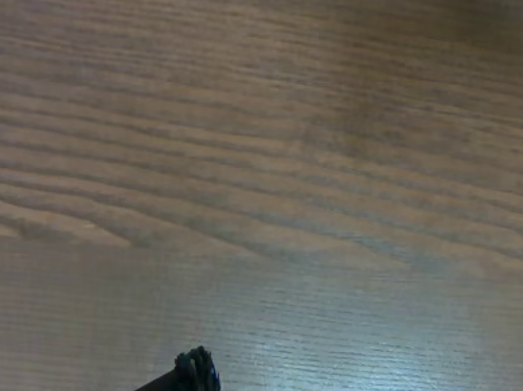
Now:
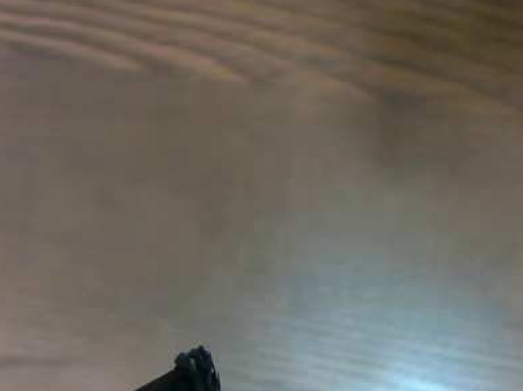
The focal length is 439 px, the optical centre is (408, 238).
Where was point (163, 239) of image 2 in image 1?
out of view
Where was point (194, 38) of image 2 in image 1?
[75, 201]
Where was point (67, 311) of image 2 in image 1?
out of view
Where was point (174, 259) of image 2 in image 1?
out of view
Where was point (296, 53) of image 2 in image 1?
[182, 214]
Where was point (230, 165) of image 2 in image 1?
[119, 326]
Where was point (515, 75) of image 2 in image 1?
[401, 230]
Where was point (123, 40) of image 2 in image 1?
out of view
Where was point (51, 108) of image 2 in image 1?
out of view
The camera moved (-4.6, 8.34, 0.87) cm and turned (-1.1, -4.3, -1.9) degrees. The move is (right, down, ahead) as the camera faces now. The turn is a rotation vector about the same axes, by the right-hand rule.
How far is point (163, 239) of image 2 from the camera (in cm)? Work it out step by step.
Same point in image 1: out of view, so can't triangulate
Depth by eye: about 26.1 cm
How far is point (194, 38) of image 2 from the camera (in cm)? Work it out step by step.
Same point in image 1: (75, 201)
Lens distortion: small
Corrected for the turn = (75, 201) rotated by (1.1, 4.3, 1.9) degrees = (125, 185)
Parallax in y = 185 - 38 = 147 px
Pixels from centre = 185 - 238 = -53 px
Depth = (focal length * move down - pixels from centre * move ahead) / parallax = (439 * 8.34 - (-53) * 0.87) / 147 = (3661.26 - (-46.11)) / 147 = 3707.37 / 147 = 25.2 cm
